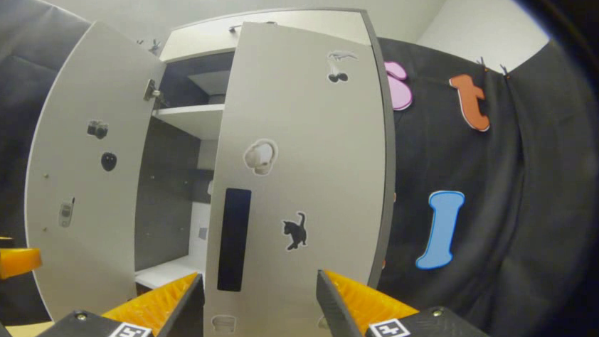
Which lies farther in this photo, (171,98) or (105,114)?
(171,98)

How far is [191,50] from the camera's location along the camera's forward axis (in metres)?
0.442

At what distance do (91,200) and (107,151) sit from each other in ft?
0.358

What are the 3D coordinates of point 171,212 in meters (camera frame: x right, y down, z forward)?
(-0.358, 0.140, 0.556)

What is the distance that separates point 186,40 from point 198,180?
487 mm

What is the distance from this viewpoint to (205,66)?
1.626 feet

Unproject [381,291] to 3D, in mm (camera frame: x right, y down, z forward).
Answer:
(340, 518, 712)

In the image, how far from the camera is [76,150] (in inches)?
9.31

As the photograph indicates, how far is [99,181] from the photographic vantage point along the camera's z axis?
0.295m

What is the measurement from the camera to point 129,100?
350mm

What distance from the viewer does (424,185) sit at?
690 mm

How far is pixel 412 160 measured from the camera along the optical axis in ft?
2.303

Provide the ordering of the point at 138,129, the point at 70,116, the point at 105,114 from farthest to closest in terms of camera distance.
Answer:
the point at 138,129 > the point at 105,114 > the point at 70,116

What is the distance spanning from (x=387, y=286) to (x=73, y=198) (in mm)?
969

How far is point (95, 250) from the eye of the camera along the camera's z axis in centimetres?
26.8

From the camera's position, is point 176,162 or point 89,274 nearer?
point 89,274

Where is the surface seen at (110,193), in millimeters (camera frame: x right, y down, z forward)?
(-360, 51, 324)

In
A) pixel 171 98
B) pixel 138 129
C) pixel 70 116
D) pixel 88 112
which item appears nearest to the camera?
pixel 70 116

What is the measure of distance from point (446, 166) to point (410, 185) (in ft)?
0.525

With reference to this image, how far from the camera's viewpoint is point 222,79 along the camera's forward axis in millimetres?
579

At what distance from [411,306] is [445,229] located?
14.97 inches

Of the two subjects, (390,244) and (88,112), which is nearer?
(88,112)

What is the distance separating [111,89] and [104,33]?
0.463ft
